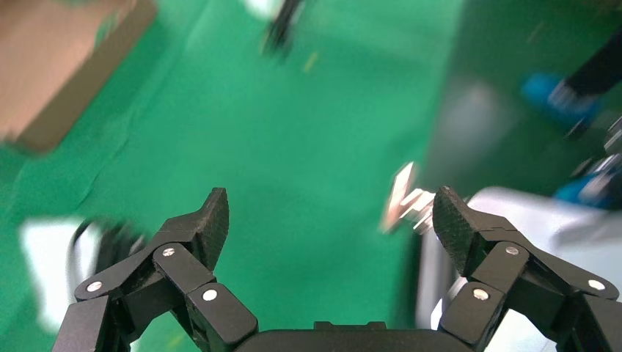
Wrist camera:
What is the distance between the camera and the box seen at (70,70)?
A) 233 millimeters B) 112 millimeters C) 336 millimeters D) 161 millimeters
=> C)
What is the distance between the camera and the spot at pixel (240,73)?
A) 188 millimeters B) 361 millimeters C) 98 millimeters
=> B)
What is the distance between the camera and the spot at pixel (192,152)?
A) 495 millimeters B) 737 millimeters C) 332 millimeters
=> C)
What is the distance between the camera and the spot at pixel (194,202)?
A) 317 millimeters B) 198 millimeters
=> A)
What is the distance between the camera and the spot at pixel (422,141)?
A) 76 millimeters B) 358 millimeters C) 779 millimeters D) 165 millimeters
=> B)
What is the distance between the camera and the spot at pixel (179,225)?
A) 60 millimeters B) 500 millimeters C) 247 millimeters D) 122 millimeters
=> D)
